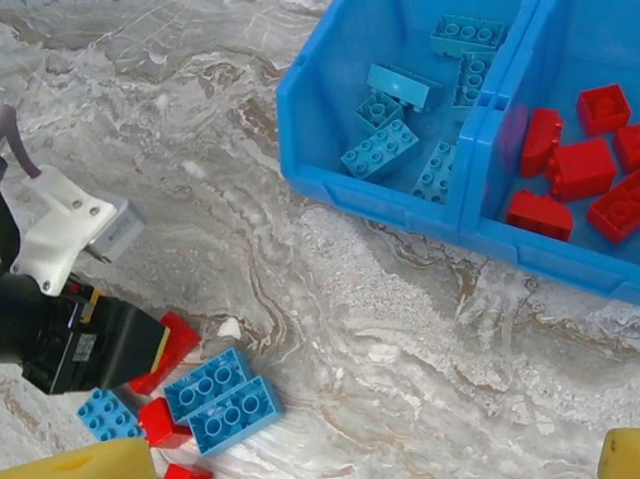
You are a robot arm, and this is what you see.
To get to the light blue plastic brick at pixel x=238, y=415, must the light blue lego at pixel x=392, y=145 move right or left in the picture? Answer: left
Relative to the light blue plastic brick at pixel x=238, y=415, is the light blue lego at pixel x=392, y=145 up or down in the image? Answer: up
